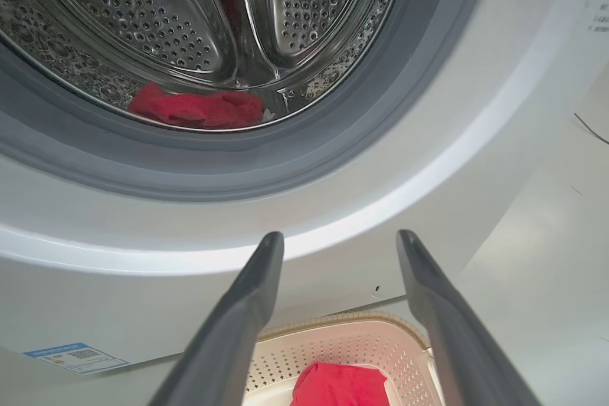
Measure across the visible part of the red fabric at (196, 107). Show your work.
Physical size: about 10.9 cm
Opposite edges: (131, 101), (261, 114)
Size in pixels = sqrt((261 - 131)^2 + (114 - 101)^2) = 131 px
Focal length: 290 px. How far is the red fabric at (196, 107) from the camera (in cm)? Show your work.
Distance = focal length * physical size / size in pixels = 290 * 10.9 / 131 = 24.1 cm
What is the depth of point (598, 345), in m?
0.43
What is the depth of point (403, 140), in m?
0.23
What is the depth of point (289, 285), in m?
0.32
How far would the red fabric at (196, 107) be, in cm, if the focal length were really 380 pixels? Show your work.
Distance = focal length * physical size / size in pixels = 380 * 10.9 / 131 = 31.6 cm
